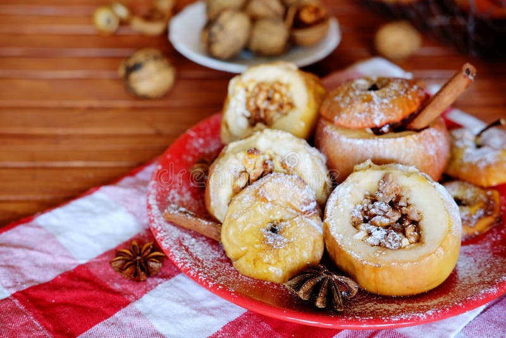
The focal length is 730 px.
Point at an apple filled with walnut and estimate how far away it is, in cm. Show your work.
Pixel: (393, 229)
Endpoints: (333, 191), (452, 268)
Size in pixels = √((452 − 333)² + (268 − 191)²) = 142 px
True size ≈ 7.0 cm
Depth = focal length × true size / size in pixels = 730 × 7.0 / 142 = 36.0 cm
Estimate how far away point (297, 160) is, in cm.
39.8
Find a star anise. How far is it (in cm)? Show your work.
Pixel: (323, 287)
Endpoints: (284, 283), (356, 294)
Size in pixels = √((356 − 284)² + (294 − 283)²) = 73 px
True size ≈ 3.5 cm
Depth = focal length × true size / size in pixels = 730 × 3.5 / 73 = 35.0 cm
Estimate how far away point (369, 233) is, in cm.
36.3
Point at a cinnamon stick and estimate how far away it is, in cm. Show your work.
Pixel: (444, 97)
Endpoints: (411, 130), (474, 66)
Size in pixels = √((474 − 411)² + (130 − 66)²) = 90 px
True size ≈ 4.8 cm
Depth = focal length × true size / size in pixels = 730 × 4.8 / 90 = 38.9 cm
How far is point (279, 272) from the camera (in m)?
0.366
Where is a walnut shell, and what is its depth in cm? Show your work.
Pixel: (147, 73)
Endpoints: (119, 66), (173, 81)
Size in pixels = √((173 − 119)² + (81 − 66)²) = 56 px
True size ≈ 4.2 cm
Depth = focal length × true size / size in pixels = 730 × 4.2 / 56 = 54.8 cm
